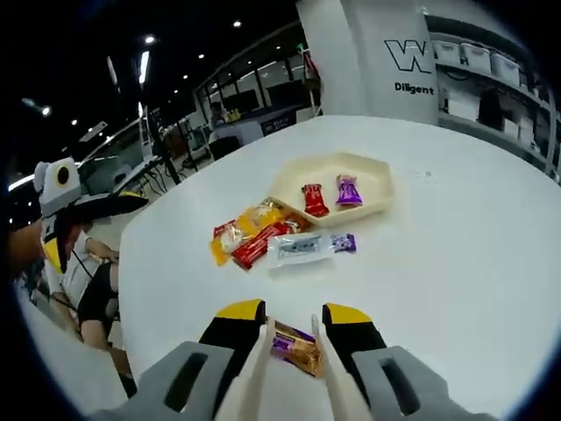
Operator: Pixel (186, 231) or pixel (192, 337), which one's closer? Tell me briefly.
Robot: Pixel (192, 337) is closest.
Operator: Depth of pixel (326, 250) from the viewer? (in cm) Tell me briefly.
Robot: Somewhere near 20.7 cm.
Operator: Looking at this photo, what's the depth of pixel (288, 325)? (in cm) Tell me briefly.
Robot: Roughly 15.8 cm.
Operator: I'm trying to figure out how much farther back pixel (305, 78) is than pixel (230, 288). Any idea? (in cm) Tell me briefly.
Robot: About 179.2 cm further away.
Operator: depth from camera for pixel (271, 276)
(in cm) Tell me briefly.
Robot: Pixel (271, 276) sits about 21.3 cm away.
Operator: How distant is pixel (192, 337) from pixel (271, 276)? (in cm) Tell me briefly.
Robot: Around 12.5 cm, point to point.
